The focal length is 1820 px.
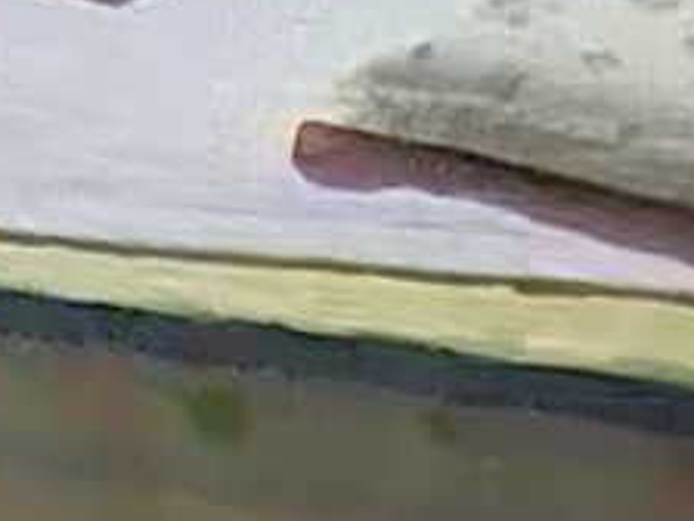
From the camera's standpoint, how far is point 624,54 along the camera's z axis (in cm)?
113.9

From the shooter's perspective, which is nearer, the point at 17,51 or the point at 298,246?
the point at 298,246

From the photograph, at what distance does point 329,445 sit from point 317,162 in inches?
7.53

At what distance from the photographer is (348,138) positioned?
47.34 inches

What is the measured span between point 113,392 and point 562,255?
32.0cm

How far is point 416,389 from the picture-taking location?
3.932 feet

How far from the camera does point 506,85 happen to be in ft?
3.871

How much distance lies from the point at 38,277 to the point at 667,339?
42.1cm

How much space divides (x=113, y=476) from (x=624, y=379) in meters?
0.369

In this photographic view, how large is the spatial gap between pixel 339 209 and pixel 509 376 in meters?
0.157

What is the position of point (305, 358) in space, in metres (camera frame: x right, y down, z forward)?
(-0.028, 0.065, 1.208)

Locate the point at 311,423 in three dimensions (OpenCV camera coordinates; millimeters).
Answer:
(-24, 110, 1231)

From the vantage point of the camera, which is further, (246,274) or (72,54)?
(72,54)

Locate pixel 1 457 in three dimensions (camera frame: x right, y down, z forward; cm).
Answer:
(-25.0, 14.3, 130.5)

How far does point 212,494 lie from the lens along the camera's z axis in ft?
4.164

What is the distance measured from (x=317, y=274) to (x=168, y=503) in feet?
0.700

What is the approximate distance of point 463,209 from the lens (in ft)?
3.922

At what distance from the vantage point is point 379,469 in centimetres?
123.5

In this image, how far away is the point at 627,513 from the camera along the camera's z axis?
1.194 metres

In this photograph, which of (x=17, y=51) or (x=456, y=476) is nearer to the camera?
(x=456, y=476)

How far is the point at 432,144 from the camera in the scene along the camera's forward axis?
120.3cm
